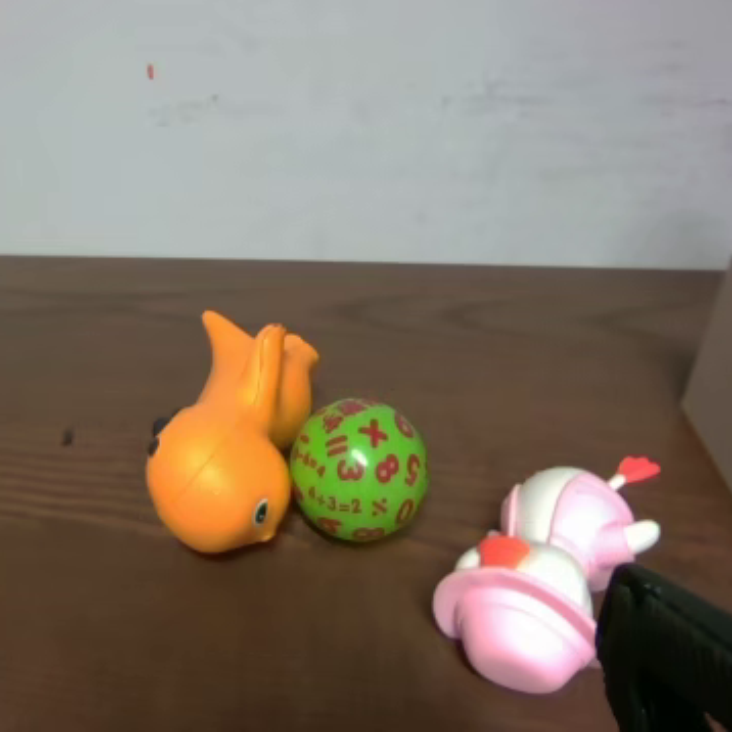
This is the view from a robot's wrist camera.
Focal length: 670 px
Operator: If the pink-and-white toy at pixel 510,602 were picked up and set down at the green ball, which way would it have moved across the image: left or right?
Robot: left
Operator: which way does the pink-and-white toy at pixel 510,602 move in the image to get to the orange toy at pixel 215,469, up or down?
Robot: up
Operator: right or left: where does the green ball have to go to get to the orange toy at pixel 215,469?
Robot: left
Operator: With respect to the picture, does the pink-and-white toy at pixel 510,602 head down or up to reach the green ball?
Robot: up
